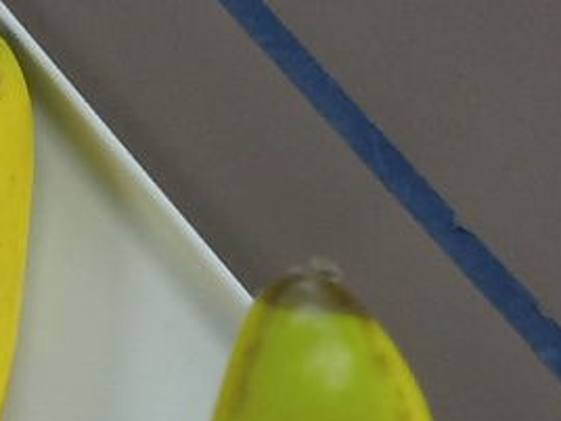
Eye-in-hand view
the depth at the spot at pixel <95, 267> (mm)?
I'd say 262 mm.

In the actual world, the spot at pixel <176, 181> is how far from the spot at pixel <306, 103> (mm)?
My estimate is 43 mm.

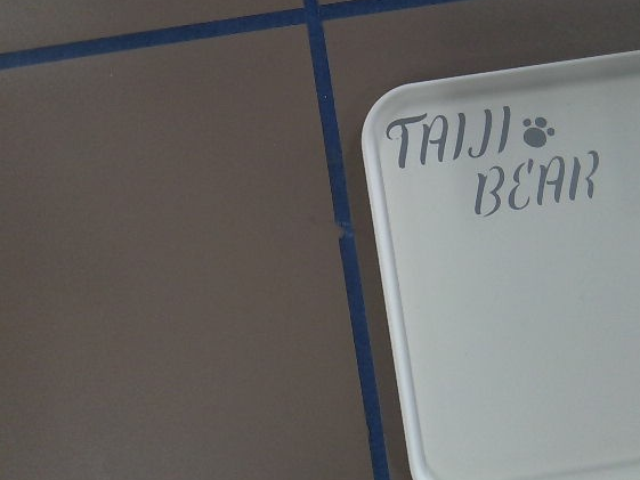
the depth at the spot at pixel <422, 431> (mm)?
I'd say 332 mm.

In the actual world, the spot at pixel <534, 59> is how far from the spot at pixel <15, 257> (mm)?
My estimate is 349 mm.

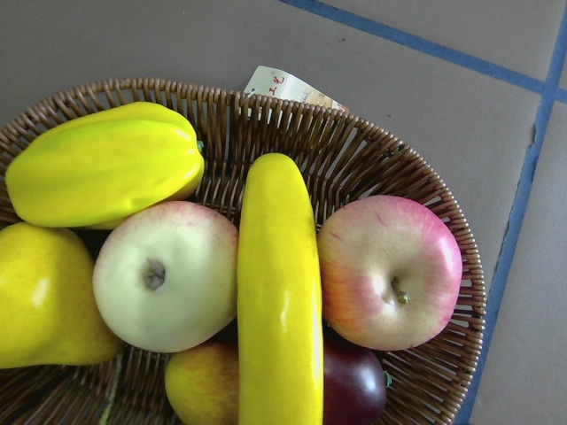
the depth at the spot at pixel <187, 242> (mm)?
I'd say 196 mm.

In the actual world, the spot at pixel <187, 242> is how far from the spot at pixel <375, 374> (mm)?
My estimate is 123 mm.

